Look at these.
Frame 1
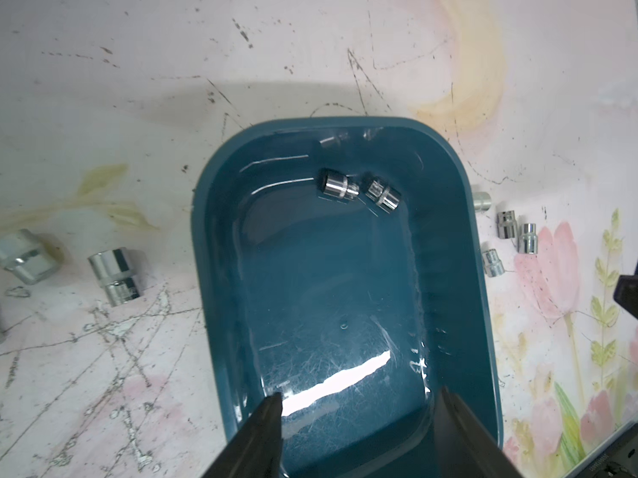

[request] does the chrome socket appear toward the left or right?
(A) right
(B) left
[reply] B
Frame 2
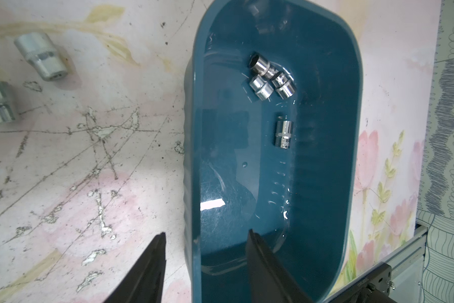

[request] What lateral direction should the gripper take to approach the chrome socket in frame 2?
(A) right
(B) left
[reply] B
